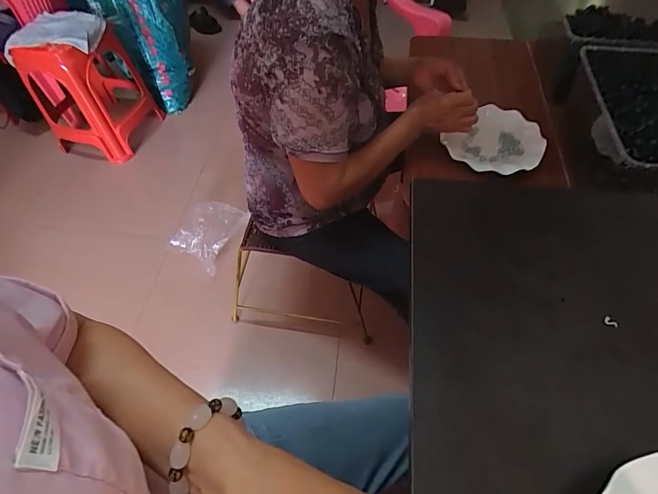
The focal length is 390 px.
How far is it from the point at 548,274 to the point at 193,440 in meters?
0.316

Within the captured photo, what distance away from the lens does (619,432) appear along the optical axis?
28.5cm

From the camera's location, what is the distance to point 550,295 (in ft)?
1.130

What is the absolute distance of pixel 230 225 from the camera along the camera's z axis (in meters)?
1.241

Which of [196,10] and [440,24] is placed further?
[196,10]

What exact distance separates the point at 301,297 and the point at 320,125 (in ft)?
2.135

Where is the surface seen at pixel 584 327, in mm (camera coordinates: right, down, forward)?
(210, 66, 330)

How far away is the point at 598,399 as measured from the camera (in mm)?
302

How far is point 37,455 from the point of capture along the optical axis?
151 millimetres

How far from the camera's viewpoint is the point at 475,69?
0.979 metres

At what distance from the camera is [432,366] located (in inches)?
12.16

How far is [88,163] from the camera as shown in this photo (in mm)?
2073

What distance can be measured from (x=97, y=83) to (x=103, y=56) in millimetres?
110

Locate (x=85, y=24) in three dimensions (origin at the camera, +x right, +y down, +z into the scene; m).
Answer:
(-0.791, -0.721, 1.204)

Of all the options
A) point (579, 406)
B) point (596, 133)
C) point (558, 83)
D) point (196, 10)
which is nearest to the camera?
point (579, 406)

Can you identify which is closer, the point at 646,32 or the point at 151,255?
the point at 646,32

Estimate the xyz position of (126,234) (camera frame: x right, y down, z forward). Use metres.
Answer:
(-0.657, -0.042, 1.231)

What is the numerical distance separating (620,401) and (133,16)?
1643 millimetres

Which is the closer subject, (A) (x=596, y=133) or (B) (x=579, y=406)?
(B) (x=579, y=406)

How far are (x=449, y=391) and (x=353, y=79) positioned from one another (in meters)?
0.449

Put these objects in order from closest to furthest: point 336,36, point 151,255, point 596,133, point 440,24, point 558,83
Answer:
point 336,36, point 596,133, point 558,83, point 440,24, point 151,255

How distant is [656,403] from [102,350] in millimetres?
415

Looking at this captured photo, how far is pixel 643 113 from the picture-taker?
2.128 ft
